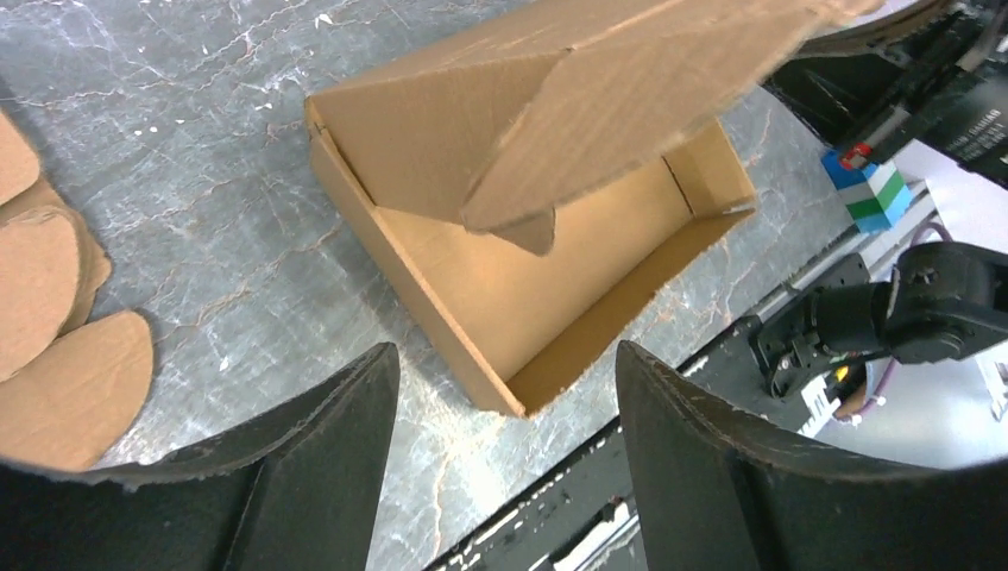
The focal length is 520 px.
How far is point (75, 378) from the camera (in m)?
0.236
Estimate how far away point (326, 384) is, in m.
0.108
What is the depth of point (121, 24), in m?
0.274
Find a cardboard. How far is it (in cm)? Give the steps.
Location: (75, 395)
Endpoints: (45, 351), (113, 442)
Apparent size = √((113 − 45)² + (442 − 351)²) = 114 px
Real size ≈ 5.1 cm
Distance from the camera = focal length × real size ÷ apparent size = 520 × 5.1 ÷ 114 = 23.3 cm
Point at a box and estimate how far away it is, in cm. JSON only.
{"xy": [530, 171], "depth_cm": 9.8}
